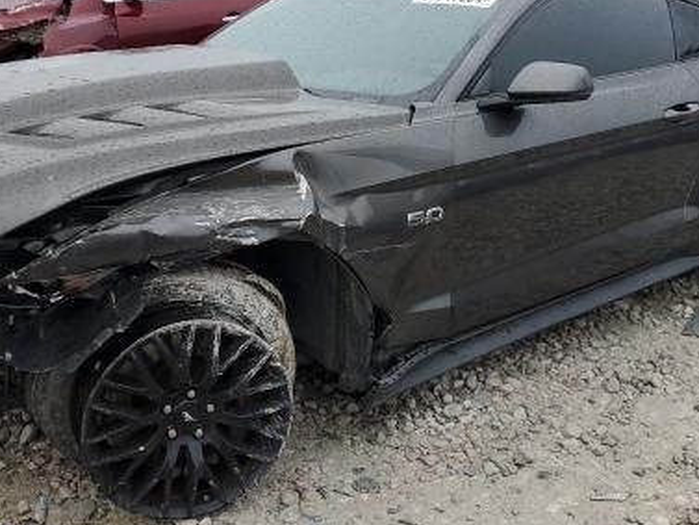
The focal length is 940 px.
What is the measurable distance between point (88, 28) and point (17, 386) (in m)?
4.31

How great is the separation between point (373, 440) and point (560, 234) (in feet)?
3.32

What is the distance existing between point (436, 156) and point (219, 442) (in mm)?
1093

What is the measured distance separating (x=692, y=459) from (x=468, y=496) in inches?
31.8

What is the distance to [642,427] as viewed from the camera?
3.36 meters

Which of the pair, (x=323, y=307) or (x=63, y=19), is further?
(x=63, y=19)

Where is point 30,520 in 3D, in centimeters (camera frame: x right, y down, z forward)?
(-92, 74, 271)

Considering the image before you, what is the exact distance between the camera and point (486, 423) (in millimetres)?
3334

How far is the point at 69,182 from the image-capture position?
7.78 feet

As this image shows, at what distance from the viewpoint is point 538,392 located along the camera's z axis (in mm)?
3553

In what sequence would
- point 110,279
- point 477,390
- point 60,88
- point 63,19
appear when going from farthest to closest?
point 63,19
point 477,390
point 60,88
point 110,279

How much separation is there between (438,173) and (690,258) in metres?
1.75

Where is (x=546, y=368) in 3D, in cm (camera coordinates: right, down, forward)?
(77, 41, 373)

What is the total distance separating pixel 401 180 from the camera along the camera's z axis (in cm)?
288

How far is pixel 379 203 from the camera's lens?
284cm

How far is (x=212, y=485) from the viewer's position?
8.88ft

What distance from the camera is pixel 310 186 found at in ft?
8.85

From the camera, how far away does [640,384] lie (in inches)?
144

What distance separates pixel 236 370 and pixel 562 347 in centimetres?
173

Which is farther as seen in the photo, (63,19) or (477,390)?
(63,19)

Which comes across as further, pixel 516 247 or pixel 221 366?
pixel 516 247

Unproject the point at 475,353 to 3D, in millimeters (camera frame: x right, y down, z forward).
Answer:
(430, 309, 3239)

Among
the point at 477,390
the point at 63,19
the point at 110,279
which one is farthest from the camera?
the point at 63,19
